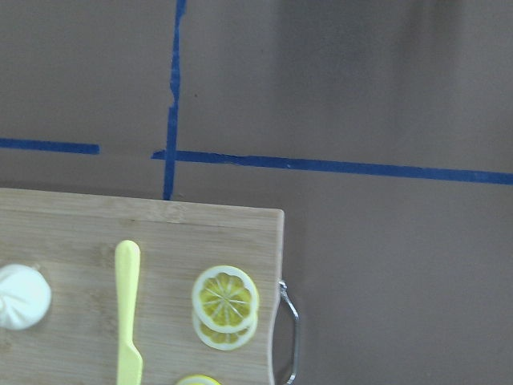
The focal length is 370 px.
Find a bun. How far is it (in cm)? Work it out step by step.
Pixel: (22, 297)
Opposite edges: (26, 265), (26, 328)
Size in the image = 328 − 265 = 63 px
True size ≈ 5.7 cm
Depth = focal length × true size / size in the image = 370 × 5.7 / 63 = 33.5 cm
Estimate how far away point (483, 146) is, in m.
0.321
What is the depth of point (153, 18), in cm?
35.3
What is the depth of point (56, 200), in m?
0.352
